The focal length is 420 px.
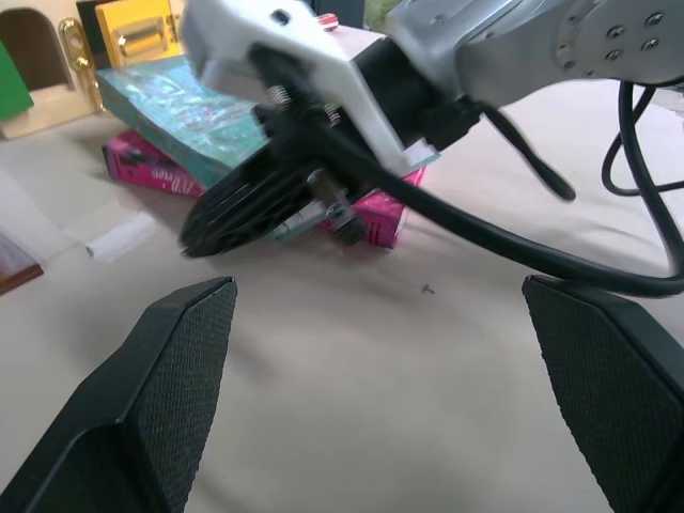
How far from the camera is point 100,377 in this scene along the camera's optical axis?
0.202ft

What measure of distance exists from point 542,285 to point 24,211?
1.028 ft

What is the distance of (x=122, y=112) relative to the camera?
1.042 ft

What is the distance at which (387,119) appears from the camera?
7.26 inches

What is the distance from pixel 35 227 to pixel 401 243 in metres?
0.23

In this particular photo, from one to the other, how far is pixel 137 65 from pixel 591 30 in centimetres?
33.4

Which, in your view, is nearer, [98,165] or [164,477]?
[164,477]

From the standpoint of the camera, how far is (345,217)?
19.2cm

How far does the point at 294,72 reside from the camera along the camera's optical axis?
0.463 feet

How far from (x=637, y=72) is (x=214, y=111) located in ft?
0.82

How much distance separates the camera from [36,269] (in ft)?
0.76

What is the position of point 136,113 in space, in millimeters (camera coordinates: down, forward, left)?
(-105, 300, 147)

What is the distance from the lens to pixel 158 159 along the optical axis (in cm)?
29.4

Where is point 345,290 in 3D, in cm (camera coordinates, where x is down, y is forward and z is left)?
(1.7, 23.2, -0.2)

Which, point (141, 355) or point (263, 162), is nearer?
point (141, 355)

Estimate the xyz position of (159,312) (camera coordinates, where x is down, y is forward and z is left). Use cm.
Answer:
(1.0, 7.5, 3.2)

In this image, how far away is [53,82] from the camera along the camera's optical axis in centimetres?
36.9

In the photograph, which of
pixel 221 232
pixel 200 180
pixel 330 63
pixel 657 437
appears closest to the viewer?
pixel 657 437

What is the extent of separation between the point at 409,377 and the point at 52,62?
0.40 m

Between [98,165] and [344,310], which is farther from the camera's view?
[98,165]

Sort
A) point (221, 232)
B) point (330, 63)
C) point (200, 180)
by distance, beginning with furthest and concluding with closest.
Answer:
1. point (200, 180)
2. point (221, 232)
3. point (330, 63)

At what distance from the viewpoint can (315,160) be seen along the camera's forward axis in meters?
0.17

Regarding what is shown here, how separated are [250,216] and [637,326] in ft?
0.53
